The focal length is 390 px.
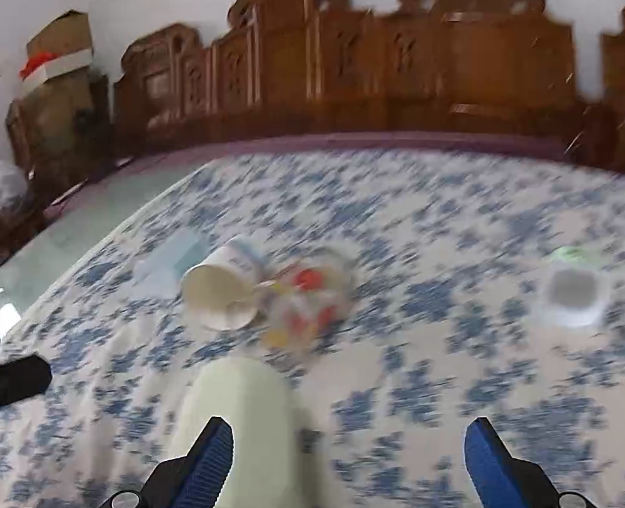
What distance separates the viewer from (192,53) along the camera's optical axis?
155.3cm

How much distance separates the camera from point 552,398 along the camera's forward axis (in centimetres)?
22.2

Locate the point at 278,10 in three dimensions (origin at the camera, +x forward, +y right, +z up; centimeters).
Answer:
(133.4, -15.8, 99.1)

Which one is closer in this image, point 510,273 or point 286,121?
point 510,273

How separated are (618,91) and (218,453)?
4.899ft

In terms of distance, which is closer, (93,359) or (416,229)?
(93,359)

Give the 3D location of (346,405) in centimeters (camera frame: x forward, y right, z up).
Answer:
(25.5, 2.3, -10.5)

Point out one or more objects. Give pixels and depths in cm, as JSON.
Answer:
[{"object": "mug", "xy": [251, 468], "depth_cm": 16.6}]

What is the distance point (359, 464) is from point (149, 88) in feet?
6.506

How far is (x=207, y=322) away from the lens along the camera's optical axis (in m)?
0.354

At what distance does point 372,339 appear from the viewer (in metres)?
0.307

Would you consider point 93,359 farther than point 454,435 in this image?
Yes

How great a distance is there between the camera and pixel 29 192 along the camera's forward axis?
1502 mm

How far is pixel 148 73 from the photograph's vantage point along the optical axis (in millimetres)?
1681

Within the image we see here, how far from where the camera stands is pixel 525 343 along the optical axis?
0.272 m

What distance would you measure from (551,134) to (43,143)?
224.2 centimetres

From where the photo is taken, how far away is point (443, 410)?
0.235 meters

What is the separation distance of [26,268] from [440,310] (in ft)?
2.527
